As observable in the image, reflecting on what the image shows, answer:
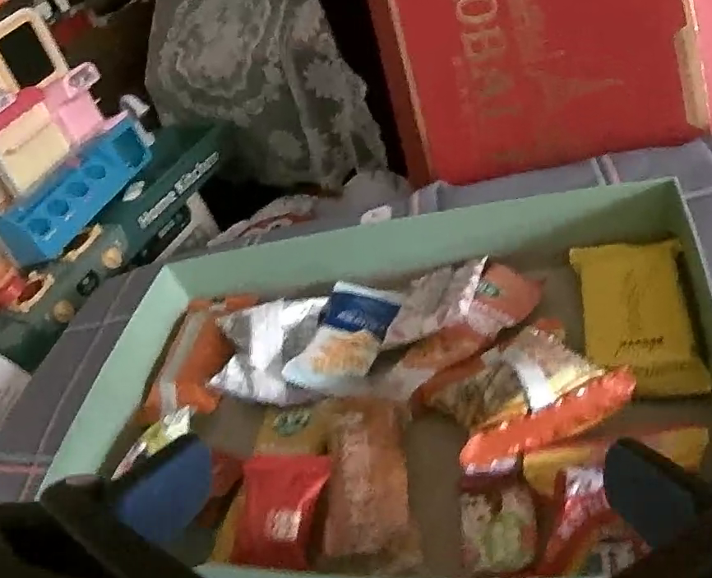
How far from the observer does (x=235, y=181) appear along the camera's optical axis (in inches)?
46.94

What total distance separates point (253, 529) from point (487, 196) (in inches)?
12.56

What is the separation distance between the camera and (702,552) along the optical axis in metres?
0.06

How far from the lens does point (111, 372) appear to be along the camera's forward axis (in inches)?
16.04

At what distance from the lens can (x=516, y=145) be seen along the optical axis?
1.803 feet

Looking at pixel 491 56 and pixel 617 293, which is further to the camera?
pixel 491 56

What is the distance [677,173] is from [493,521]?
1.012ft

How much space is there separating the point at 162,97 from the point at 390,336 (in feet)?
3.13

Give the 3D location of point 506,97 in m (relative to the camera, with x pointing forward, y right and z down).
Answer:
(0.536, 0.137, -0.178)

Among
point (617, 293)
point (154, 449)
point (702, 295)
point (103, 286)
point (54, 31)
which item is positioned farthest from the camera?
point (54, 31)

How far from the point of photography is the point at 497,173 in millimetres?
570

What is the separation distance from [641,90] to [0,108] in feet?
2.91

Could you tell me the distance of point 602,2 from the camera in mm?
461

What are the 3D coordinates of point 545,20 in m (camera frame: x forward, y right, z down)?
(0.490, 0.165, -0.241)

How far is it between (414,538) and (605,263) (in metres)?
0.20

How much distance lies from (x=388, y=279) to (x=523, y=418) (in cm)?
19.5

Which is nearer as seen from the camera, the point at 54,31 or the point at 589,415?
the point at 589,415

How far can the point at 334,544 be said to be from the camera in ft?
0.87

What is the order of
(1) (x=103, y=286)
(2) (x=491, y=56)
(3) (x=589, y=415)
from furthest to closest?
(1) (x=103, y=286)
(2) (x=491, y=56)
(3) (x=589, y=415)

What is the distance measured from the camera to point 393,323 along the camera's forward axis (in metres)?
0.38

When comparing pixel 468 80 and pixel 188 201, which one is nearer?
pixel 468 80

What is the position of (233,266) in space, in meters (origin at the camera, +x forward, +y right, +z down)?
(0.458, -0.093, -0.017)

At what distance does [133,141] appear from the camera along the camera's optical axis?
985mm
